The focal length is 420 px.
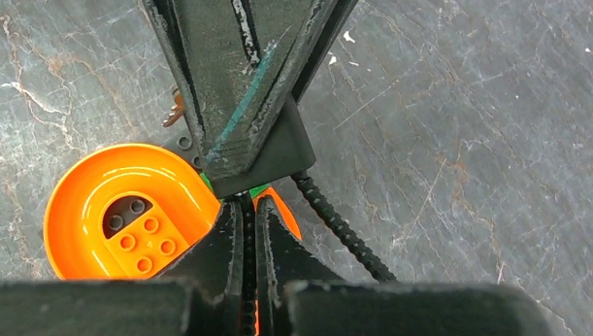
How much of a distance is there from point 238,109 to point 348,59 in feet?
0.755

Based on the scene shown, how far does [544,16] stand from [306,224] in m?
0.297

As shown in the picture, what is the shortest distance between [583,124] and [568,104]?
22 mm

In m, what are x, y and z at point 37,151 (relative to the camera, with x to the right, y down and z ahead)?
(-0.165, -0.010, 0.252)

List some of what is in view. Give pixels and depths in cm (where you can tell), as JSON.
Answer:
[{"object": "cable", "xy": [337, 221]}, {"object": "lock", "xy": [280, 150], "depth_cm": 12.4}]

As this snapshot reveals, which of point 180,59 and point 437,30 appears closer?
point 180,59

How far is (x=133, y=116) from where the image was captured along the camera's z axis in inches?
10.75

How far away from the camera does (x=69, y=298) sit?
32mm

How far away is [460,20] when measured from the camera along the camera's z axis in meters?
0.366

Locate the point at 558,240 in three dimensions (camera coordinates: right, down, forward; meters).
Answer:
(0.206, 0.057, 0.353)

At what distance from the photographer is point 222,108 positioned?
0.117 m

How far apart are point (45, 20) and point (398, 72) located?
262 millimetres

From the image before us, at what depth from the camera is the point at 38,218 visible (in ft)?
0.806

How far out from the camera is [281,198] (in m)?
0.292

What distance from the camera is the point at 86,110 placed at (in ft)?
0.869

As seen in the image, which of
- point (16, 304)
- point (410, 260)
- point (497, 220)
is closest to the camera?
point (16, 304)

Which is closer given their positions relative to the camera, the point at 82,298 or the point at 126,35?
the point at 82,298

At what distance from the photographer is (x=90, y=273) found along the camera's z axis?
226 millimetres
